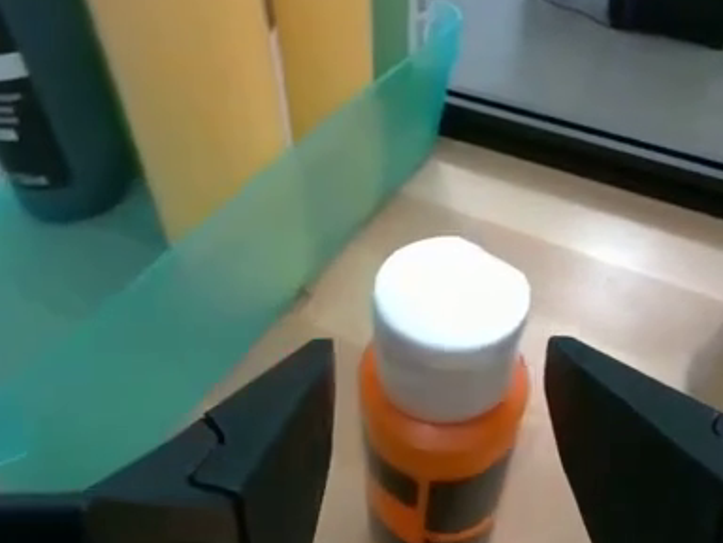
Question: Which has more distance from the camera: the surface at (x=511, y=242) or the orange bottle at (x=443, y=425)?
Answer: the surface at (x=511, y=242)

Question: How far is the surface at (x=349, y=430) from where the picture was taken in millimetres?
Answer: 201 millimeters

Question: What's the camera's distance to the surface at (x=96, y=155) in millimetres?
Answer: 267 millimeters

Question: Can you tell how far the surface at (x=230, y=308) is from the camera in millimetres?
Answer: 198 millimeters

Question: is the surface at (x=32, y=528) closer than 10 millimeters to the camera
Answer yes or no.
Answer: no

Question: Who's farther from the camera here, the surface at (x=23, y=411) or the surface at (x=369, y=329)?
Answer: the surface at (x=369, y=329)

